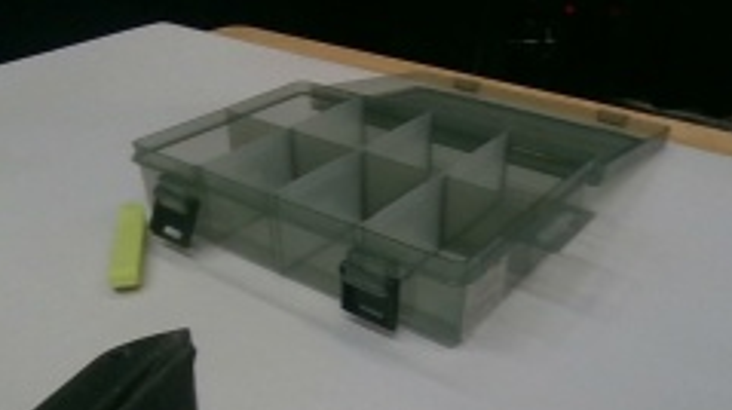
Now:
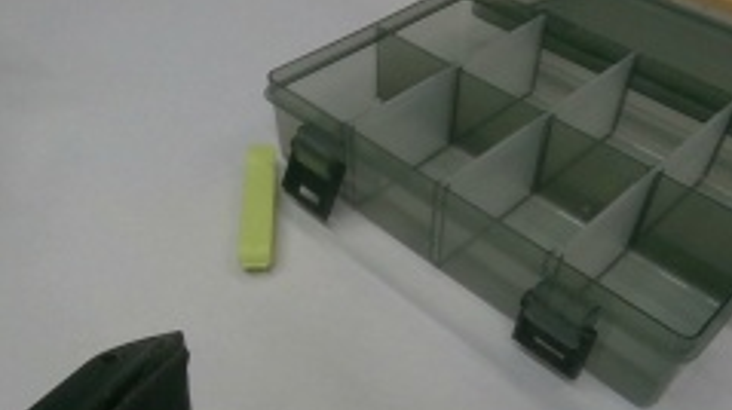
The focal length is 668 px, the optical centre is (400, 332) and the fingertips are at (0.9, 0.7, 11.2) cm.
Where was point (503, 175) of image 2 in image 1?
[332, 199]
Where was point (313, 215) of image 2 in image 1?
[178, 251]
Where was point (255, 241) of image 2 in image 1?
[123, 265]
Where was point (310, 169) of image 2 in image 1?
[170, 208]
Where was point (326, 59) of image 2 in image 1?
[185, 134]
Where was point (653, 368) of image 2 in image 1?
[452, 313]
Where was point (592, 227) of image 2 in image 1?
[391, 211]
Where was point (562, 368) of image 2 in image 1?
[382, 324]
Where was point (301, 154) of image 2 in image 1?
[163, 198]
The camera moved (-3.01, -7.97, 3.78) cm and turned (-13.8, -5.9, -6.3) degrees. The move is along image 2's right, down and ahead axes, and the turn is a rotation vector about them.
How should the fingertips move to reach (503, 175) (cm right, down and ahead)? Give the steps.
In image 1: (332, 199)
Lens distortion: small
Without the rotation = (332, 199) rotated by (13.8, 5.9, 6.3) degrees = (424, 17)
Parallax in y = 17 − 175 = -158 px
Pixels from centre = 17 − 332 = -315 px
Depth = (focal length × move down − pixels from centre × move ahead) / parallax = (668 × (-7.97) − (-315) × 3.78) / (-158) = (-5323.96 − (-1190.7)) / (-158) = -4133.26 / (-158) = 26.2 cm
Right of the camera = (x − centre x) × depth / focal length = (503 − 400) × 26.2 / 668 = 4.0 cm
Down from the camera = (y − centre y) × depth / focal length = (175 − 332) × 26.2 / 668 = -6.2 cm
From the fingertips = (right, down, depth) − fingertips = (4.0, -6.2, 26.2) − (0.9, 0.7, 11.2) = (3.1, -6.9, 15.0) cm
Between the fingers? no
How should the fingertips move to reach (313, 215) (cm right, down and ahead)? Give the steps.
In image 1: (178, 251)
Lens distortion: small
Without the rotation = (178, 251) rotated by (13.8, 5.9, 6.3) degrees = (260, 63)
Parallax in y = 63 − 215 = -152 px
Pixels from centre = 63 − 332 = -269 px
Depth = (focal length × move down − pixels from centre × move ahead) / parallax = (668 × (-7.97) − (-269) × 3.78) / (-152) = (-5323.96 − (-1016.82)) / (-152) = -4307.14 / (-152) = 28.3 cm
Right of the camera = (x − centre x) × depth / focal length = (313 − 400) × 28.3 / 668 = -3.7 cm
Down from the camera = (y − centre y) × depth / focal length = (215 − 332) × 28.3 / 668 = -5.0 cm
From the fingertips = (right, down, depth) − fingertips = (-3.7, -5.0, 28.3) − (0.9, 0.7, 11.2) = (-4.6, -5.7, 17.1) cm
Between the fingers? no
